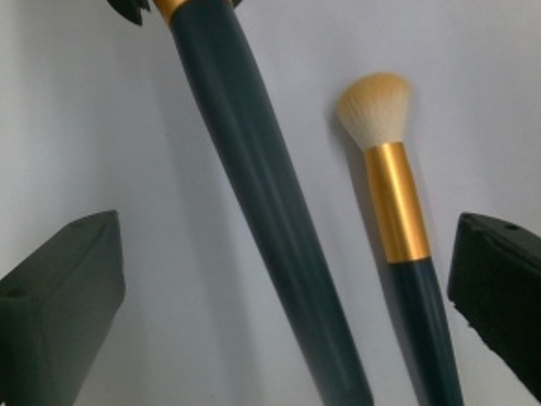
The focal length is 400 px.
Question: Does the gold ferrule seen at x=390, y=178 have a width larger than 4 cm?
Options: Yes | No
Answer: No

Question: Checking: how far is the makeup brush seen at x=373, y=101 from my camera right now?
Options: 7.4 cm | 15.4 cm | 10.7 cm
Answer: 15.4 cm

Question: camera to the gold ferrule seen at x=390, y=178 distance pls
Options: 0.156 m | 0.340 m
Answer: 0.156 m

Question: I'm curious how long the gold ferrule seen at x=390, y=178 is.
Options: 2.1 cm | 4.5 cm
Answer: 4.5 cm

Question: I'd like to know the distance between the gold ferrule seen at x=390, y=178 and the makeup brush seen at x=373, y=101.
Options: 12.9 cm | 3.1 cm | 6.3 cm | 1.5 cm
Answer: 3.1 cm

